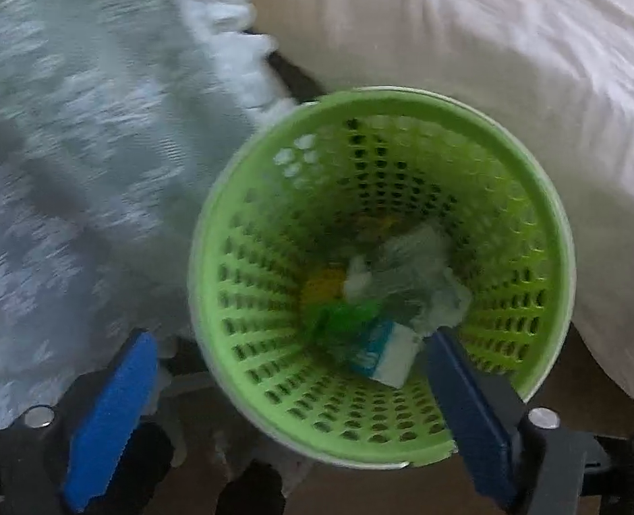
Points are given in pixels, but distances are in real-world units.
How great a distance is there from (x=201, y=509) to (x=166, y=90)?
2.835 ft

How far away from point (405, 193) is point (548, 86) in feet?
0.641

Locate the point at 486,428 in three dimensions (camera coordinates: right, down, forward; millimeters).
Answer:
(37, 37, 79)

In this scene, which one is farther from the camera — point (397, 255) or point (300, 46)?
point (397, 255)

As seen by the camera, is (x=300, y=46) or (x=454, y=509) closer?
(x=300, y=46)

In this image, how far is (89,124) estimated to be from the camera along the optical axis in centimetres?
21.4

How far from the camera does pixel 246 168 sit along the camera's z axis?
0.298 meters

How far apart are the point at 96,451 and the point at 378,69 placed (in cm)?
37.2

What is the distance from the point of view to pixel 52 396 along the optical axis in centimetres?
38.6

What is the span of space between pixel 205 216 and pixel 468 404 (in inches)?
9.45

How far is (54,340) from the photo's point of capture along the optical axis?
344 millimetres

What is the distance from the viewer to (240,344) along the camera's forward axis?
31.0cm

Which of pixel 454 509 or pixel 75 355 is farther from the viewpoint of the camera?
pixel 454 509

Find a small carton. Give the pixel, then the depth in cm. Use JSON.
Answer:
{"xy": [385, 351], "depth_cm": 42.2}

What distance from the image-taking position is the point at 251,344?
0.331 metres

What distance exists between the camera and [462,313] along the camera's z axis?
0.460m

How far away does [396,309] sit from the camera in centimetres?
46.6

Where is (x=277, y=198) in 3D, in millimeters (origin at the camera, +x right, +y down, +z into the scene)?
(-34, -51, 360)
